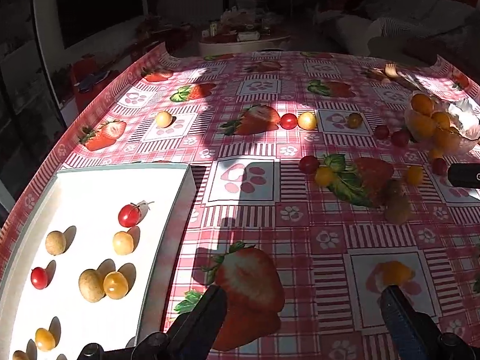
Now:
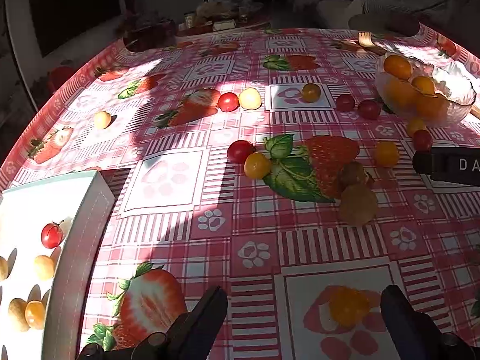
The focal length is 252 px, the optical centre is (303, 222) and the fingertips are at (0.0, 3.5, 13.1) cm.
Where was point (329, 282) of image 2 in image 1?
[380, 260]
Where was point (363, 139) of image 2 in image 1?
[396, 163]
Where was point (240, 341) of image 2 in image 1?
[322, 298]
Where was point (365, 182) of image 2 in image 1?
[402, 195]
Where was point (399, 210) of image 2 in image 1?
[423, 216]
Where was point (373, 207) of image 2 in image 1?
[407, 213]
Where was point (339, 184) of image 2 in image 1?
[383, 195]
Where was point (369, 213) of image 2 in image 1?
[405, 217]
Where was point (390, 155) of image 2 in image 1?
[416, 176]
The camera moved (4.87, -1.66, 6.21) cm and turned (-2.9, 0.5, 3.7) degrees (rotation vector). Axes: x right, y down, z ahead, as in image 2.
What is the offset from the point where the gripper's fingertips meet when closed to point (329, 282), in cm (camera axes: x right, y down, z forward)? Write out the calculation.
Same point in image 1: (380, 260)
Lens distortion: too large to triangulate
Depth by eye ≈ 14.0 cm
Right of the camera ≈ 1.5 cm
Down from the camera ≈ 3.5 cm
From the fingertips = (right, down, depth) − fingertips = (1.5, 3.5, 14.0) − (0.0, 3.5, 13.1) = (1.5, 0.0, 0.9) cm
Between the fingers? maybe
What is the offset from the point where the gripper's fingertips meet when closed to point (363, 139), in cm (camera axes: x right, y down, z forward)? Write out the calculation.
Same point in image 1: (396, 163)
Lens distortion: too large to triangulate
Depth by eye ≈ 21.6 cm
Right of the camera ≈ 5.4 cm
Down from the camera ≈ -7.5 cm
From the fingertips = (right, down, depth) − fingertips = (5.4, -7.5, 21.6) − (0.0, 3.5, 13.1) = (5.4, -11.0, 8.5) cm
Between the fingers? no
